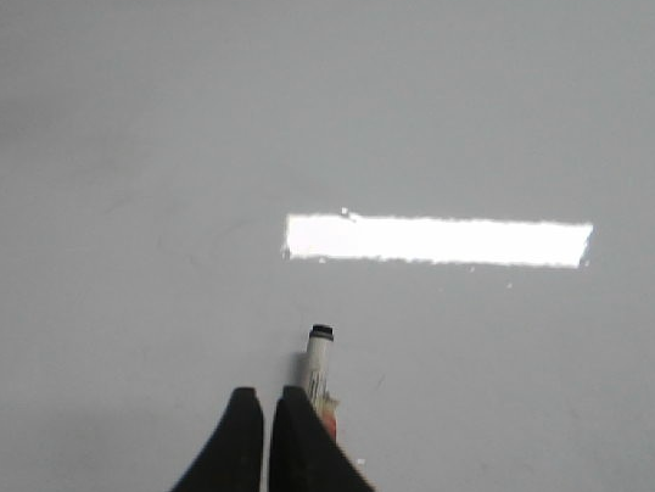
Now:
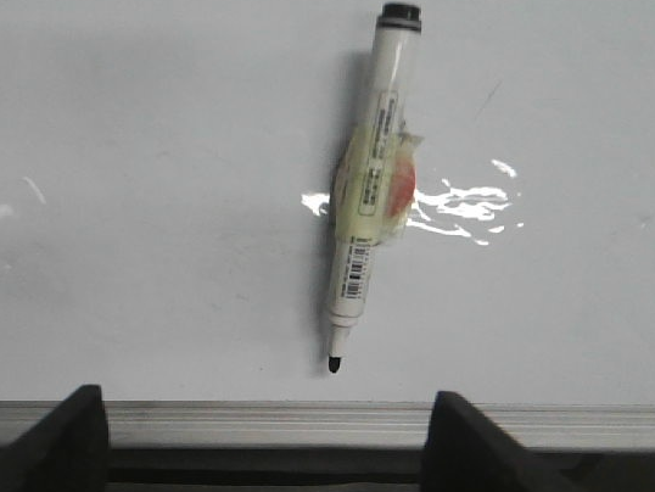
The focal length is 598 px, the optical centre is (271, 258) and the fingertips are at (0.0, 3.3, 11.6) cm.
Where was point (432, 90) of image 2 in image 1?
[344, 376]
